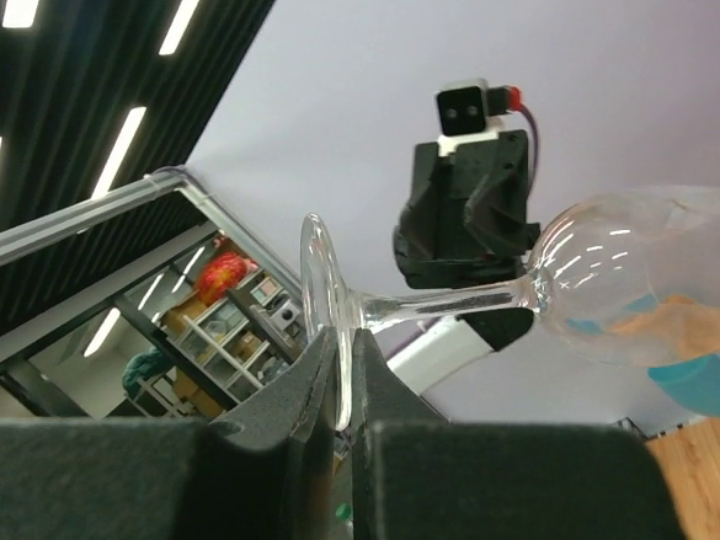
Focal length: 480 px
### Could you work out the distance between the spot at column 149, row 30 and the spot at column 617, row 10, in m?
Approximately 2.54 m

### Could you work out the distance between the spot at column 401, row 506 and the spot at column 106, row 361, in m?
Approximately 4.67 m

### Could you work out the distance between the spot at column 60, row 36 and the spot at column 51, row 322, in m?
Approximately 2.56 m

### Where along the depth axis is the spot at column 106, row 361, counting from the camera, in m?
Approximately 4.09 m

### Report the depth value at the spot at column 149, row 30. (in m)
Approximately 2.50 m

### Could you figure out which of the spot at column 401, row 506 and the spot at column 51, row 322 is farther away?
The spot at column 51, row 322

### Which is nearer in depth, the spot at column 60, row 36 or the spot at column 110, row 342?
The spot at column 60, row 36

